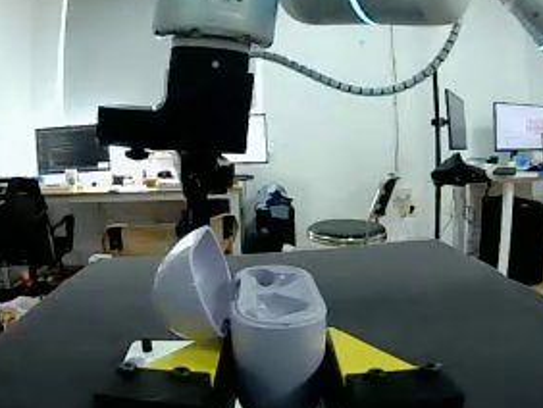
(1) Who is nearer to the camera, the point at (376, 124) or the point at (120, 324)?
A: the point at (376, 124)
B: the point at (120, 324)
Solution: B: the point at (120, 324)
(2) Is the point at (439, 303) at less than 0.3 m from the camera?
A: No
B: Yes
Solution: A: No
(3) How far off is the point at (439, 303) from the point at (257, 187)?
A: 0.73 m
B: 1.33 m
C: 0.40 m
D: 2.44 m
Solution: D: 2.44 m
(4) please estimate depth for the point at (276, 133)
A: 2.84 m
B: 5.51 m
Solution: A: 2.84 m
(5) Camera distance of the point at (320, 70)?
A: 1.92 m
B: 1.31 m
C: 2.81 m
D: 0.89 m
Solution: C: 2.81 m
(6) What depth does the camera see the point at (517, 168) at?
A: 1.17 m
B: 1.64 m
C: 3.22 m
D: 2.30 m
Solution: D: 2.30 m
(7) Is the gap between the camera and the point at (257, 187) smaller than 1 m?
A: Yes
B: No
Solution: B: No
